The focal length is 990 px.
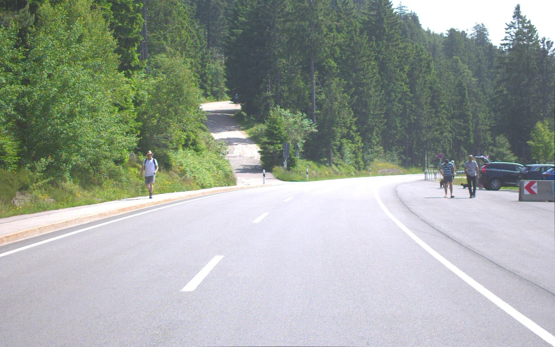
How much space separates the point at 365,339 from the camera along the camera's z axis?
27.6ft

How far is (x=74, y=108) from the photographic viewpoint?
32.5 meters

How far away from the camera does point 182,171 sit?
55.0 m

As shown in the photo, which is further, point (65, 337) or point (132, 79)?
point (132, 79)

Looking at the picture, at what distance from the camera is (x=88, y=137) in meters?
33.1

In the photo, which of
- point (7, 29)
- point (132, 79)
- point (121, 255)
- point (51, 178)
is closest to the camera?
point (121, 255)

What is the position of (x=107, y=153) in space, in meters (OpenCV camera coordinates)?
(-6.20, -0.58, 36.45)

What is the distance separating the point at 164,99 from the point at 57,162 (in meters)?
23.1

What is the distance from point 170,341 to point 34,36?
31.8 m

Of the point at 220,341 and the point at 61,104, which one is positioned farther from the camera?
the point at 61,104

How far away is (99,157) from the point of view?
37.4 metres

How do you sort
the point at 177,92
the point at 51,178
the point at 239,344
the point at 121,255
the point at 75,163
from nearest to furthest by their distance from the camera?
the point at 239,344, the point at 121,255, the point at 51,178, the point at 75,163, the point at 177,92

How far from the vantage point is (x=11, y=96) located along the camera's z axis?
31259 mm

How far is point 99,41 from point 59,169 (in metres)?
4.68

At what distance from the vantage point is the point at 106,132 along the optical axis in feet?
121

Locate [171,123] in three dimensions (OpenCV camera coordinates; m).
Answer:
(-5.64, -2.48, 53.61)

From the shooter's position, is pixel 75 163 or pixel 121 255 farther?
pixel 75 163

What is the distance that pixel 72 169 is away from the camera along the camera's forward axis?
114ft

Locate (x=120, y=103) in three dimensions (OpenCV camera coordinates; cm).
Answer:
(-615, -263, 3920)

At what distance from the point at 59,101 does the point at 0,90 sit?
104 inches

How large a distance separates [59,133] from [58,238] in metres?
16.0

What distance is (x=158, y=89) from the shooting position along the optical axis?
2151 inches

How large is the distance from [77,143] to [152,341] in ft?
85.2
